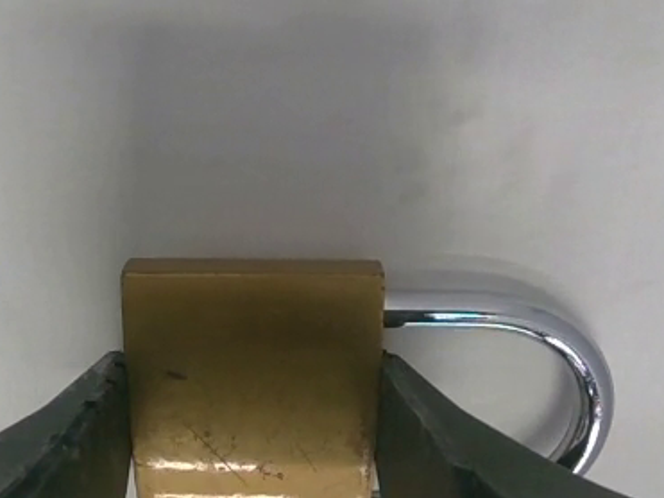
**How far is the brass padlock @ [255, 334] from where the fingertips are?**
1.8 centimeters

